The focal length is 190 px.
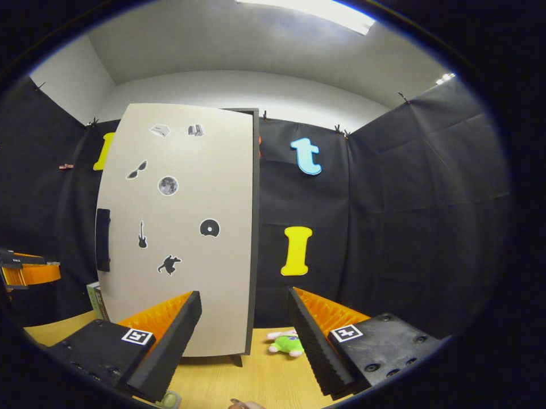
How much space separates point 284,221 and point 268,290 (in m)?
0.453

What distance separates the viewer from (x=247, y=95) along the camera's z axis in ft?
3.768

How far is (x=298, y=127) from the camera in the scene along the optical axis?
114.5cm

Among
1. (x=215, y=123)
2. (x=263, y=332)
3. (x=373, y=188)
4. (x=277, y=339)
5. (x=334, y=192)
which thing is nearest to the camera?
(x=215, y=123)

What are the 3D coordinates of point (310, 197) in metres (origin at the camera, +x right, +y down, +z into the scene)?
(0.225, -0.044, 1.065)

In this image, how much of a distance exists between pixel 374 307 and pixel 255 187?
1.000m

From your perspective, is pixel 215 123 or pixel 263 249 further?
pixel 263 249

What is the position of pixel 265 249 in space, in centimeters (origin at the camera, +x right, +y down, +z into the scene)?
(-3.6, 27.3, 94.4)

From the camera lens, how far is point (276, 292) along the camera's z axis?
0.931 metres

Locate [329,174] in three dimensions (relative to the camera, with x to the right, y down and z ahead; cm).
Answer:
(36.8, -21.9, 112.1)

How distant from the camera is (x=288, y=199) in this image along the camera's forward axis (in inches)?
40.33

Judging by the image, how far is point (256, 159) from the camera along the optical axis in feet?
1.496

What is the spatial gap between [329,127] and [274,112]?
1.435 ft

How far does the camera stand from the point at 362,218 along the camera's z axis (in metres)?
1.013

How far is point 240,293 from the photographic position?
0.381m

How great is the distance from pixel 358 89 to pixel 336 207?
4.738ft

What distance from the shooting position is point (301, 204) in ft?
3.422

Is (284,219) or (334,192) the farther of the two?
(334,192)

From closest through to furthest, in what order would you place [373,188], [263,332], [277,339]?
[277,339] < [263,332] < [373,188]

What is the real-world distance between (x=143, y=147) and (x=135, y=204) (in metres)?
0.163

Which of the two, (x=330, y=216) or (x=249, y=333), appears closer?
(x=249, y=333)

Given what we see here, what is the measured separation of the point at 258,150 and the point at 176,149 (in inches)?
8.28

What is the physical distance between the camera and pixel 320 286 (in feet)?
3.300
